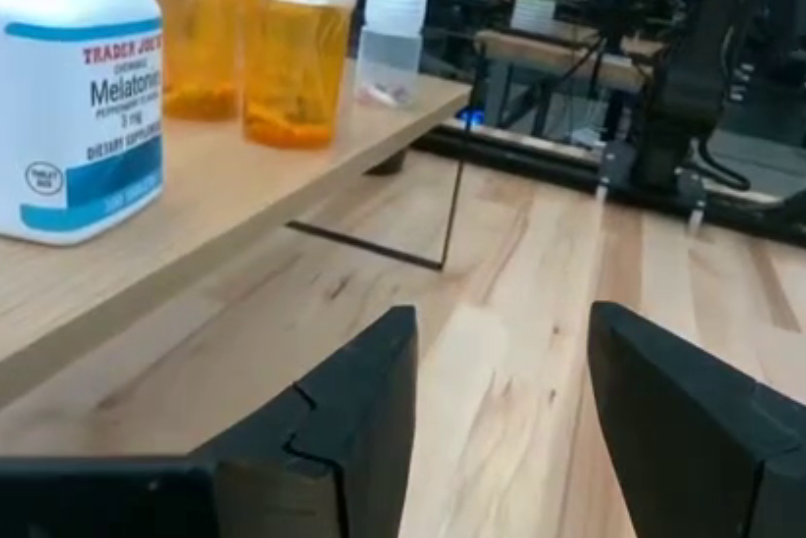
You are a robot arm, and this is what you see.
### Could you work out the full three-part move from my fingertips to the white cap @ [395, 10]?
I'd say 3.8 centimetres left, 4.6 centimetres up and 27.3 centimetres forward.

### Could you work out the full three-part move from my fingertips to the small white bottle @ [387, 69]?
I'd say 4.3 centimetres left, 1.4 centimetres up and 27.5 centimetres forward.

